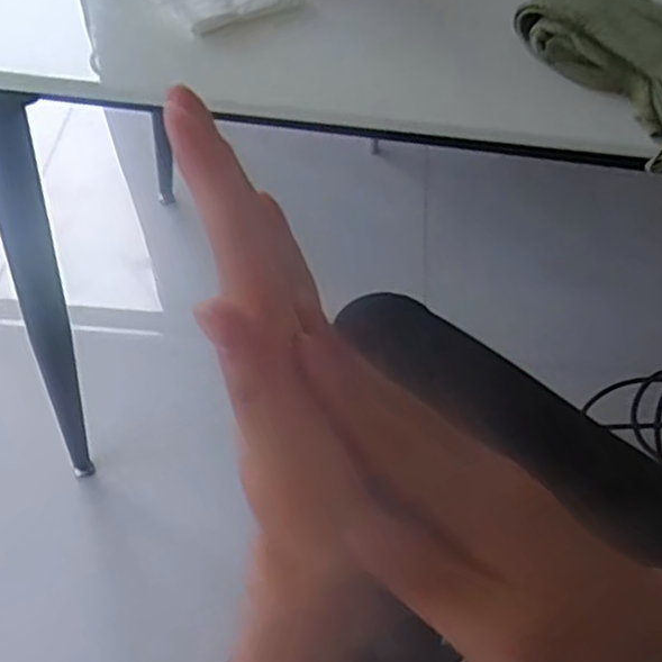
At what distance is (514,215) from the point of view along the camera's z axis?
1.608m

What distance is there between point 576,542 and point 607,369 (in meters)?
1.574

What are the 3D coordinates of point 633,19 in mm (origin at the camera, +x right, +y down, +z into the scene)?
(234, -240, 589)

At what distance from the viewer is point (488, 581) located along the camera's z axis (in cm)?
24.0

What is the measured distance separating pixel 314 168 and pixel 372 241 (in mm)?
217

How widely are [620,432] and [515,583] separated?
1.598 feet

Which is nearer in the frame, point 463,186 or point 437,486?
point 437,486

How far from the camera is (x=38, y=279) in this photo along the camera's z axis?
2.826 feet

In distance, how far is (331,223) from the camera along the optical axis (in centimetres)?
182.6

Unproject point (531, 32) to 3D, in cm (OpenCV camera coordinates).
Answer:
(16.7, -24.8, 63.5)

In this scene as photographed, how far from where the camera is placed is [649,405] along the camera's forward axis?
2.281 ft

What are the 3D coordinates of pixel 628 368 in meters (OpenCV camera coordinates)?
(0.663, 0.083, 1.674)

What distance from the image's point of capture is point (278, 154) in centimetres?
177.8

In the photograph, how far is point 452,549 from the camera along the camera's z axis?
0.244 meters

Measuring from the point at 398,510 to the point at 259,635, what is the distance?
77 millimetres

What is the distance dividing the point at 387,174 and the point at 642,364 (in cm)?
69.7

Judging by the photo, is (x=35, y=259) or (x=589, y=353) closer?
(x=35, y=259)

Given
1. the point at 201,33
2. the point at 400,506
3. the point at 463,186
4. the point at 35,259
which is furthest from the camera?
the point at 463,186

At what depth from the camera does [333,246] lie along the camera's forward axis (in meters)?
1.864

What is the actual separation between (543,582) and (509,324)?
63.16 inches

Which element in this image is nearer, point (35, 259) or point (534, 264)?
point (35, 259)

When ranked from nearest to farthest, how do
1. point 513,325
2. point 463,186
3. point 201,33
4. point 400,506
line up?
1. point 400,506
2. point 201,33
3. point 463,186
4. point 513,325

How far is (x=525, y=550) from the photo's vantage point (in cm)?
24.7
